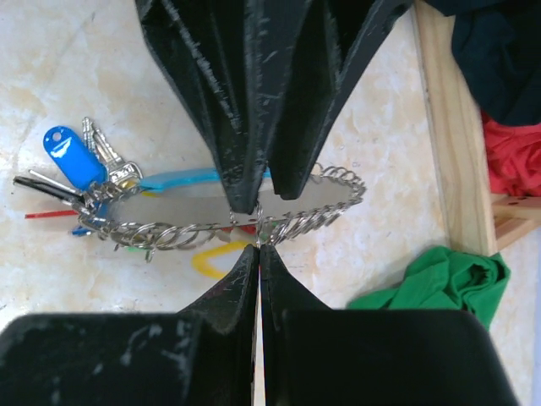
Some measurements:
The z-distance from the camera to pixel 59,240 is 22.7 cm.
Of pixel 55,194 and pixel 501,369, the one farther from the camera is pixel 55,194.
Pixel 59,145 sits 21.7 cm from the camera.
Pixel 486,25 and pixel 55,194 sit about 41.2 cm from each other.
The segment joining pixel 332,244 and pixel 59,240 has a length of 23.6 cm.
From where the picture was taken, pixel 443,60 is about 35.5 cm away.
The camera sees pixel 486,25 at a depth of 32.6 cm.
